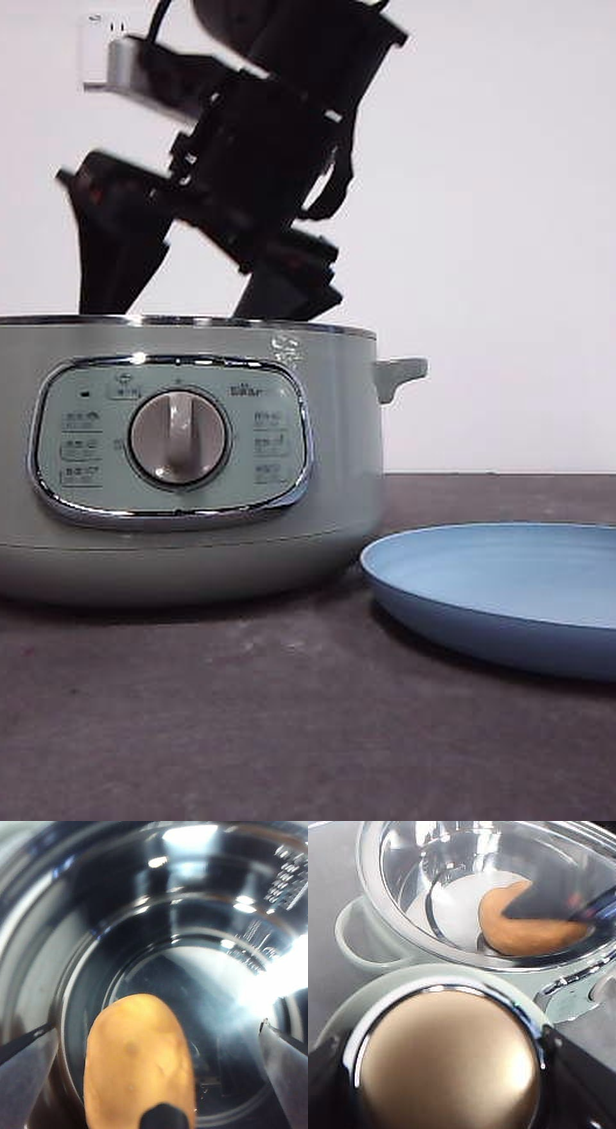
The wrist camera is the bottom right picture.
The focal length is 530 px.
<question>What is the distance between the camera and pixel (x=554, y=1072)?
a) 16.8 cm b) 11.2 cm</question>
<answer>b)</answer>
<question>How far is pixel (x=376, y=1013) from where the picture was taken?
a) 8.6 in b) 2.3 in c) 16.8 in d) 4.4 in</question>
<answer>d)</answer>
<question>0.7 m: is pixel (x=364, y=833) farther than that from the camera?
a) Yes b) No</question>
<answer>b)</answer>
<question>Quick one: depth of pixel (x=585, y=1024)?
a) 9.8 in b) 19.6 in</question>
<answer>b)</answer>
